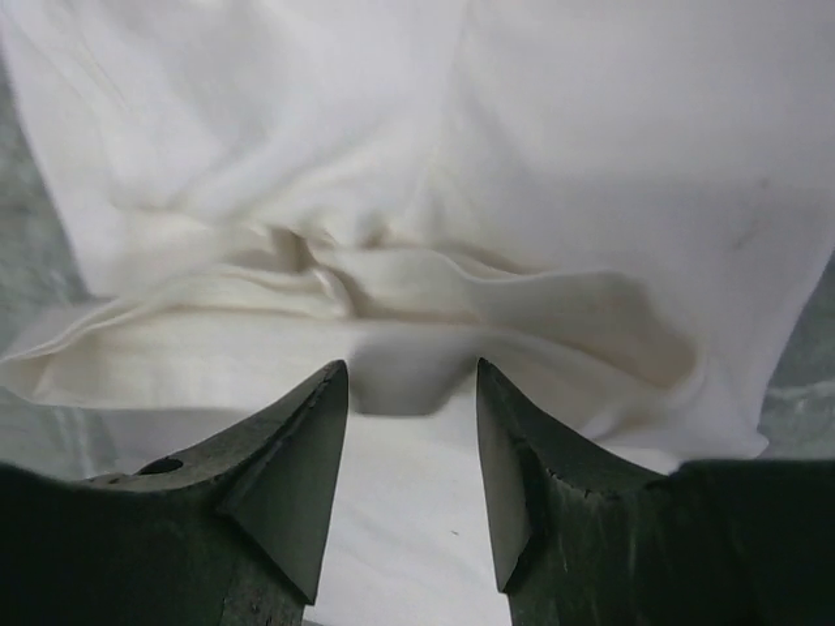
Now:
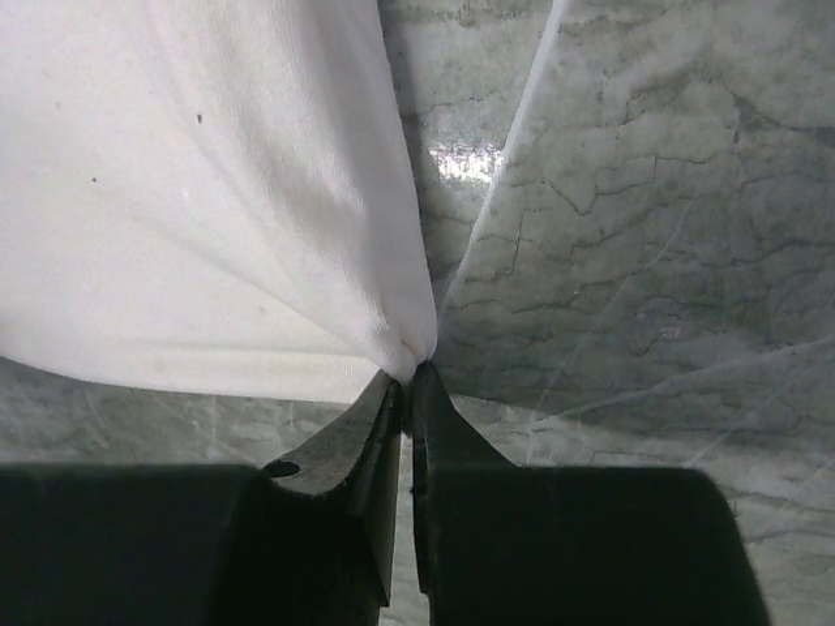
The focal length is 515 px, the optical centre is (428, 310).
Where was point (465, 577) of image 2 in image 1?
on the gripper
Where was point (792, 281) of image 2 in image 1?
out of view
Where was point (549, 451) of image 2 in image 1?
out of view
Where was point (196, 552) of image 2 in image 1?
on the gripper
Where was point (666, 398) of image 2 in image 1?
out of view
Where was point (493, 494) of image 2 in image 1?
on the gripper
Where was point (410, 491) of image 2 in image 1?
on the gripper
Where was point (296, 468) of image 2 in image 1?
on the gripper
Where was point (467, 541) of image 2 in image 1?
on the gripper
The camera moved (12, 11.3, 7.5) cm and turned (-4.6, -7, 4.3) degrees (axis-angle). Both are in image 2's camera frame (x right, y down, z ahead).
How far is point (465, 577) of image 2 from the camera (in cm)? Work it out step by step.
Same point in image 1: it moves with the camera, so can't triangulate
Estimated depth ≈ 3.0 cm
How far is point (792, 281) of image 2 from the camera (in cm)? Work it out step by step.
Same point in image 1: out of view, so can't triangulate
Estimated depth ≈ 9.9 cm
